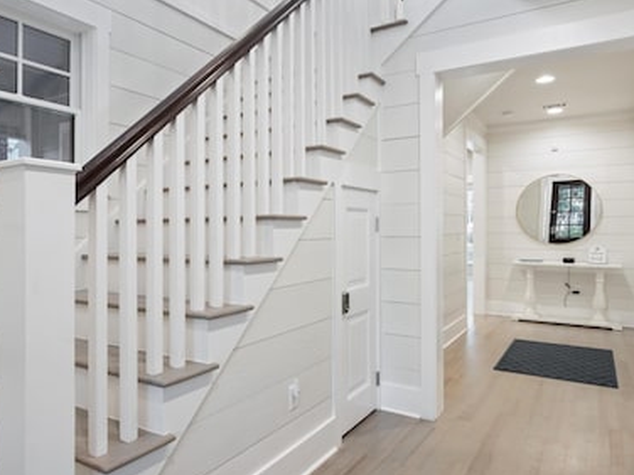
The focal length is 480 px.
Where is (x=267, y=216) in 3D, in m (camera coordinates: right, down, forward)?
(-0.23, -0.09, 2.12)

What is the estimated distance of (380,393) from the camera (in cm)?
334

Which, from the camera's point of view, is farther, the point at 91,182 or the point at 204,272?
the point at 204,272

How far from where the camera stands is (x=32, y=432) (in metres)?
1.13

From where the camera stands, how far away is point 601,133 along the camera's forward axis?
670 cm

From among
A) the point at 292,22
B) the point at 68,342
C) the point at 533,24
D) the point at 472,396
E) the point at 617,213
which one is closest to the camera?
the point at 68,342

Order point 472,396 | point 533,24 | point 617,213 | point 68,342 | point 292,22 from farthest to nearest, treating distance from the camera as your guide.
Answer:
point 617,213 → point 472,396 → point 533,24 → point 292,22 → point 68,342

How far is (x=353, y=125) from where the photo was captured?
2836 millimetres

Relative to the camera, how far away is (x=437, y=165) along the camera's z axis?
10.4 ft

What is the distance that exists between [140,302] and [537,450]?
228 centimetres

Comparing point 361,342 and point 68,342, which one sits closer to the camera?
point 68,342

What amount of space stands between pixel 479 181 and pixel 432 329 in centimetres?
457

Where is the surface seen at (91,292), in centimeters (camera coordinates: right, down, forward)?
(-64, 15, 129)

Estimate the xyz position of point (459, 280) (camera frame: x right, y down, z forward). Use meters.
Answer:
(1.59, 0.49, 5.90)

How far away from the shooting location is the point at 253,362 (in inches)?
79.5

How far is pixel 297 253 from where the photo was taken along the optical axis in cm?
233

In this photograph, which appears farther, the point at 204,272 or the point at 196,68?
the point at 196,68

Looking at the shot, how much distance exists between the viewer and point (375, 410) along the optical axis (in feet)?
10.9

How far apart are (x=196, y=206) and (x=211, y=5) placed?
83.3 inches

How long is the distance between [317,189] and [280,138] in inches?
14.0

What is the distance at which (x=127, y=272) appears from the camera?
1.41 m

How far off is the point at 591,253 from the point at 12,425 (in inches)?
274

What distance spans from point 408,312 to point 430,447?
798mm
